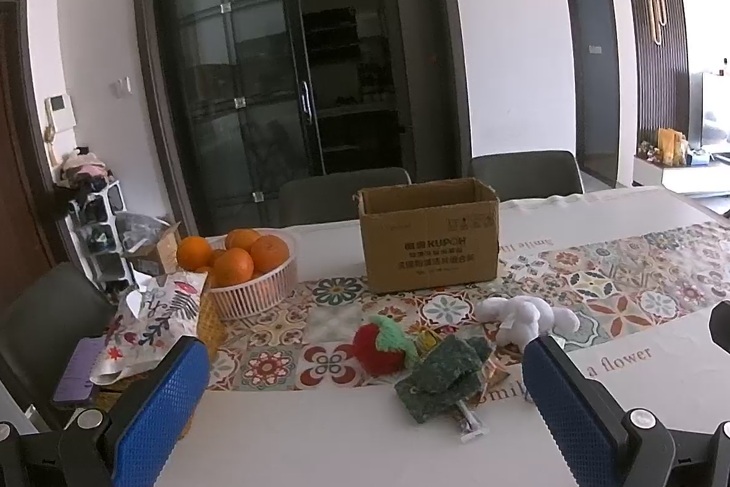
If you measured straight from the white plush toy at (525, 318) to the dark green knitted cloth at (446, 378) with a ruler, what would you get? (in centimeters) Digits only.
14.3

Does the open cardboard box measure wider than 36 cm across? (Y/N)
N

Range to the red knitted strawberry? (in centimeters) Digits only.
45.5

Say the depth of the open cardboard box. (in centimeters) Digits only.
61.2

